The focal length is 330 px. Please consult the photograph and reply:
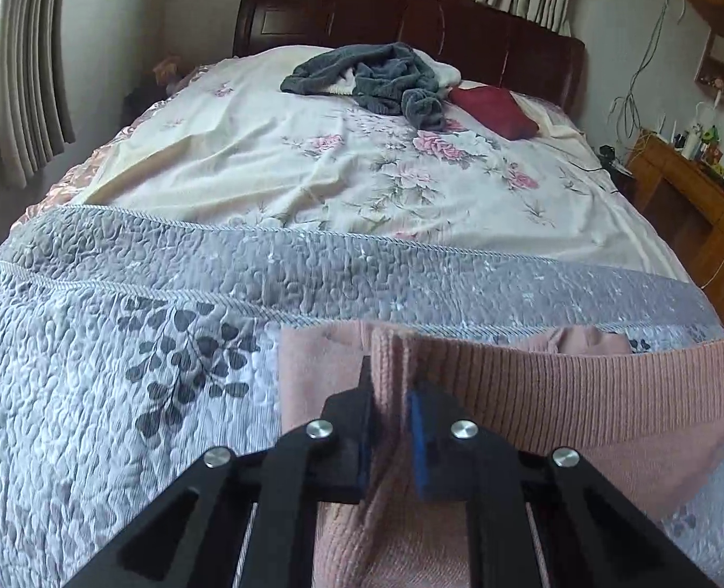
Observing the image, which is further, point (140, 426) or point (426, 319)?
point (426, 319)

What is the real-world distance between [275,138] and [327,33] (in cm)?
99.6

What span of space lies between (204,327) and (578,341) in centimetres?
49.4

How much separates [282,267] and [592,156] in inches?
52.46

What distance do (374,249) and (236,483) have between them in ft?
1.43

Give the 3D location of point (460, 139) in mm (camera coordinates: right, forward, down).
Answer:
(278, 855, -450)

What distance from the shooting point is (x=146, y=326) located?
321 mm

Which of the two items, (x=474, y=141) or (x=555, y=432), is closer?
(x=555, y=432)

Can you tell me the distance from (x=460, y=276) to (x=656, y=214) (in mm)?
2108

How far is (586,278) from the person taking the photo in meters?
0.52

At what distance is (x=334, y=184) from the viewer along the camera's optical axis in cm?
58.7

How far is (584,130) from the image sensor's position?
5.101ft

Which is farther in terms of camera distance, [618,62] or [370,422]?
[618,62]

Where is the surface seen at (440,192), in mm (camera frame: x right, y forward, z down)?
(163, 660, -214)

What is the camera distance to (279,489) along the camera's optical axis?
0.196ft

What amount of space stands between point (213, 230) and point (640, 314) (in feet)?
2.47

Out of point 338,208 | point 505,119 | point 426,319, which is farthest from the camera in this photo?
point 505,119

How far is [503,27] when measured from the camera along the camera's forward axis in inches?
44.59

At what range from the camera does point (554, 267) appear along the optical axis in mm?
532

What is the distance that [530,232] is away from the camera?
59.6cm

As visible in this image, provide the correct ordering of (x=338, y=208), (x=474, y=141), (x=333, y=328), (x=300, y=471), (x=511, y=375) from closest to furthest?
(x=300, y=471) → (x=511, y=375) → (x=333, y=328) → (x=338, y=208) → (x=474, y=141)

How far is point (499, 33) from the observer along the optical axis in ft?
3.80

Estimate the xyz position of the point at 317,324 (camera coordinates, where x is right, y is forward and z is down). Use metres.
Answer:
(-0.054, 0.397, 0.037)
